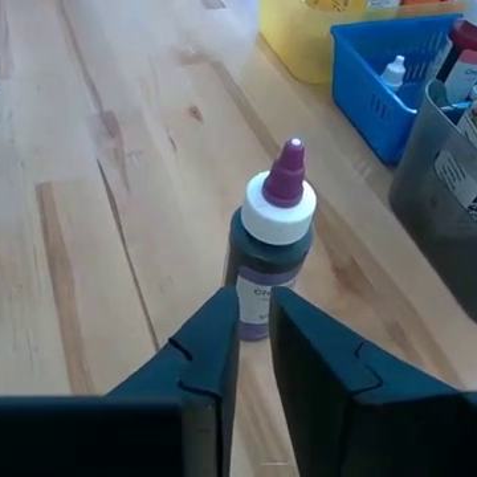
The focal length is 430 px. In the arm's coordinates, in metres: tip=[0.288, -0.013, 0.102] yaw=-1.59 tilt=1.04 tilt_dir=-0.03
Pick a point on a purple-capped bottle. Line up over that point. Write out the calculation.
Purple-capped bottle: pixel (270, 239)
Going straight down, the gripper lands at: (238, 434)
Error right in the picture ≈ 0.008 m
Error up in the picture ≈ 0.047 m
Picture right, in the arm's axes = (cos(yaw), sin(yaw)) = (cos(-1.59), sin(-1.59)) = (-0.019, -1.000)
Picture up, in the arm's axes = (-sin(yaw), cos(yaw)) = (1.000, -0.019)
Move = error right · picture right + error up · picture up = 0.008 · (-0.019, -1.000) + 0.047 · (1.000, -0.019) = (0.047, -0.009) m
Goal = tip + move = (0.288, -0.013) + (0.047, -0.009) = (0.335, -0.022) m
Distance to move = √(0.047² + (-0.009)²) = 0.048 m
Lined up before the move (within 0.02 m)? 0.048 ≥ 0.02, so no
